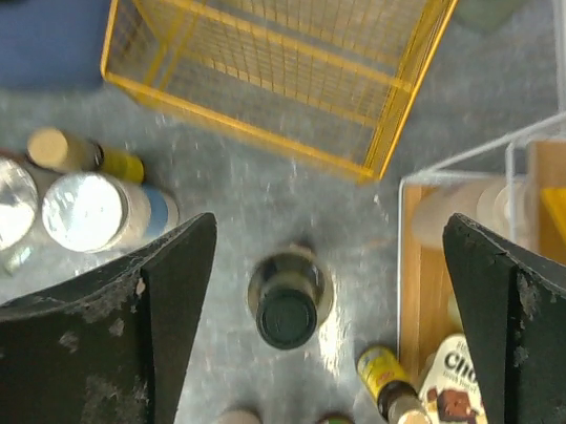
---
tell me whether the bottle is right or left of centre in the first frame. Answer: Right
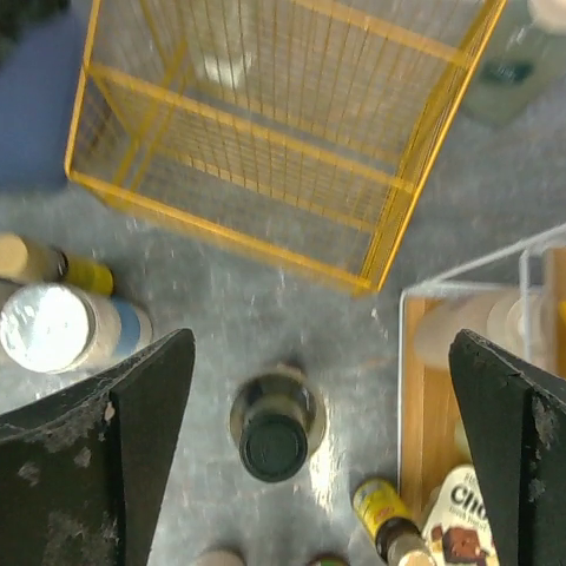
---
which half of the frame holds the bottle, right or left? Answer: Right
